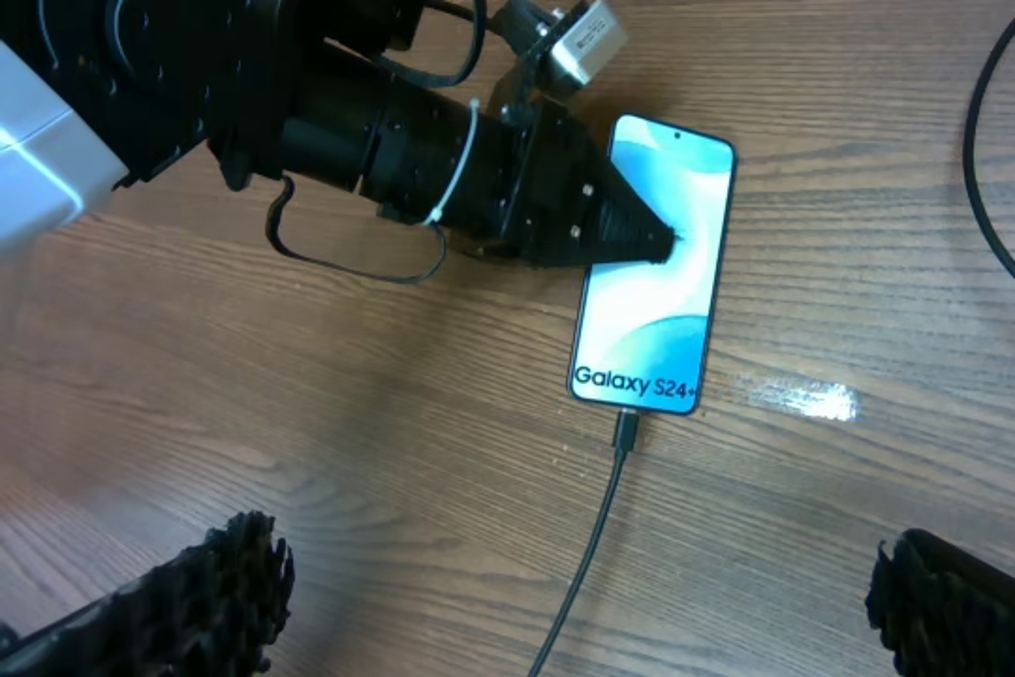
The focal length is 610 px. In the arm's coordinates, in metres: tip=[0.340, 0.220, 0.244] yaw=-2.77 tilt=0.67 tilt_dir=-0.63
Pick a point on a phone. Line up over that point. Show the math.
Phone: at (636, 369)
Going straight down, the gripper lands at: (783, 453)
Gap right in the image ≈ -0.075 m
Gap up in the image ≈ 0.045 m
Image right, in the arm's axes = (cos(yaw), sin(yaw)) = (cos(-2.77), sin(-2.77)) = (-0.932, -0.363)
Image up, in the arm's axes = (-sin(yaw), cos(yaw)) = (0.363, -0.932)
Move = gap right · image right + gap up · image up = -0.075 · (-0.932, -0.363) + 0.045 · (0.363, -0.932) = (0.086, -0.015) m
Target = tip + move = (0.340, 0.220) + (0.086, -0.015) = (0.426, 0.205) m
Length of the move = √(0.086² + (-0.015)²) = 0.087 m
Lined up before moving (within 0.02 m)? 0.087 ≥ 0.02, so no
